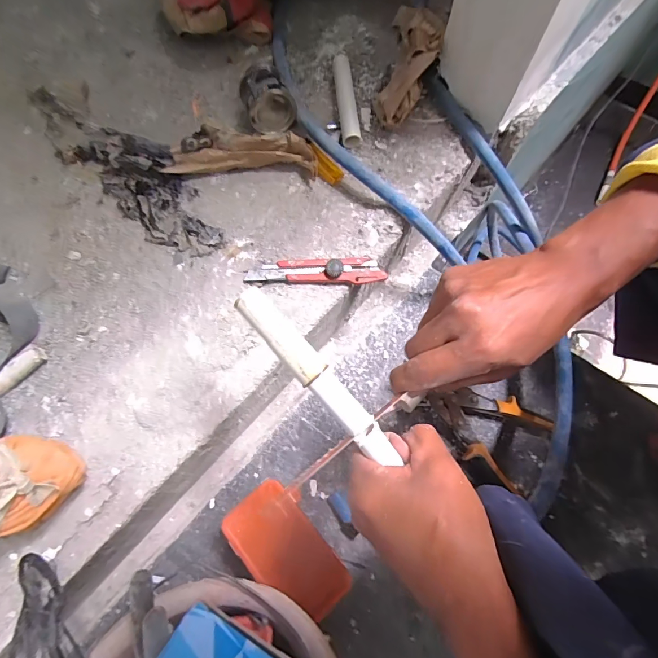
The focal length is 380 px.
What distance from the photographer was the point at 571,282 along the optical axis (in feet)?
0.854

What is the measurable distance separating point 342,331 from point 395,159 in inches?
10.22

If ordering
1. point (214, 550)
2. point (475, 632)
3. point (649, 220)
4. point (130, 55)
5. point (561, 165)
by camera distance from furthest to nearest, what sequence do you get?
point (561, 165) > point (130, 55) > point (214, 550) > point (649, 220) > point (475, 632)

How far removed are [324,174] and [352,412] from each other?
1.224ft

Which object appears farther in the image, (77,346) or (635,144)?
(635,144)

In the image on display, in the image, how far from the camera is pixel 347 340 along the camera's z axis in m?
0.592

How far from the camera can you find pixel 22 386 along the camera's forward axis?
41.3cm

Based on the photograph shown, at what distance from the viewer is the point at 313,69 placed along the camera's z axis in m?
0.595

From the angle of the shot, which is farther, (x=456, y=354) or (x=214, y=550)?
(x=214, y=550)

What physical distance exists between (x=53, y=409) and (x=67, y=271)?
0.170 meters

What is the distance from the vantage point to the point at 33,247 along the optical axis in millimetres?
479

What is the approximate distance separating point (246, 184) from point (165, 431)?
329 mm

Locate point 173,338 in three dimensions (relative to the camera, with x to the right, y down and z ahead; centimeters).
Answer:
(-17.3, 1.0, 42.5)

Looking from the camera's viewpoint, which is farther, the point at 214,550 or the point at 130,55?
the point at 130,55

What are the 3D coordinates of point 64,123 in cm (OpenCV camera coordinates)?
(-37.3, -29.0, 54.0)

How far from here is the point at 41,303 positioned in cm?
44.9

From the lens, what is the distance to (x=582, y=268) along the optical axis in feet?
0.865

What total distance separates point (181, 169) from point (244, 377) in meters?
0.291

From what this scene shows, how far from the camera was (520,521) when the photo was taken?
0.824ft

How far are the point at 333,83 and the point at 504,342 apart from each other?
20.49 inches

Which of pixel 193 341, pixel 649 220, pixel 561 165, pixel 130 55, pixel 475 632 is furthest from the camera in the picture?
pixel 561 165

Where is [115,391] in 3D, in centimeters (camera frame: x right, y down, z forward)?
(-22.4, 6.5, 40.1)

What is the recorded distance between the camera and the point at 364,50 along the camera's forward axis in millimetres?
608
